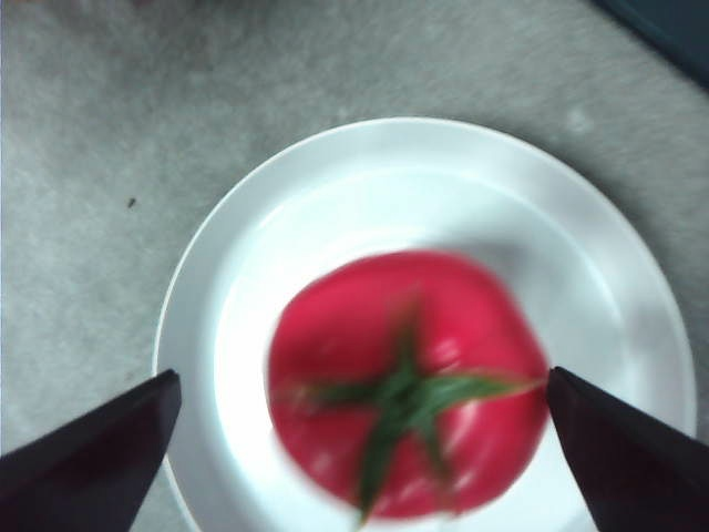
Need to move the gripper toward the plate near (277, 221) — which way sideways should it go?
left
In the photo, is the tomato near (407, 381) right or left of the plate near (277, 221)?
right
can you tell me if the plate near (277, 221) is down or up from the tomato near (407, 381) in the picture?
up
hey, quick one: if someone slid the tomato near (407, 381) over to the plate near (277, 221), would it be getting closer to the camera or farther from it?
farther
